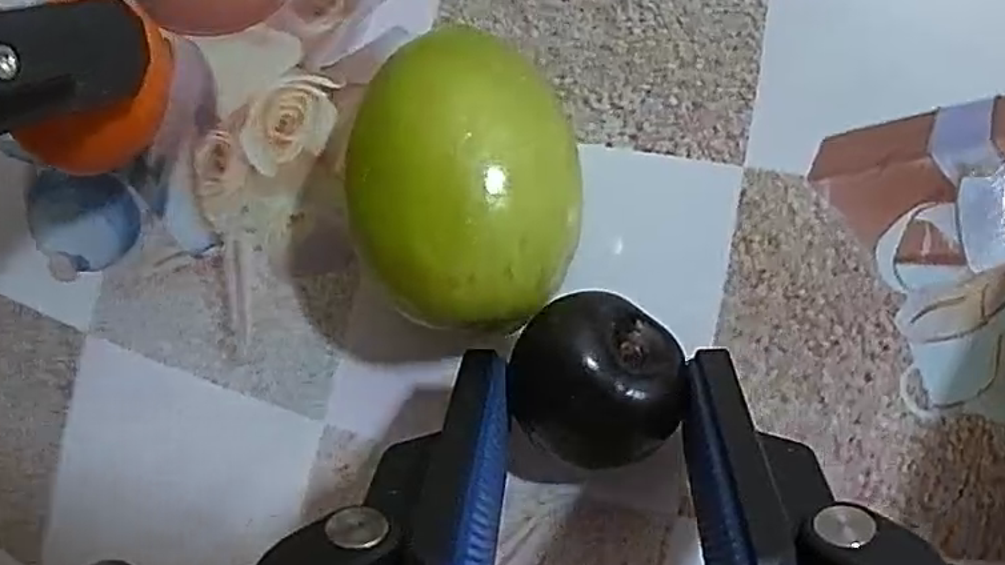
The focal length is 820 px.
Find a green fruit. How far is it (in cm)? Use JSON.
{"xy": [460, 147], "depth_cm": 11.5}
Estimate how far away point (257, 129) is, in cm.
16.1
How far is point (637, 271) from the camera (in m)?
0.14
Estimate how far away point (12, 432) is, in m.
0.15
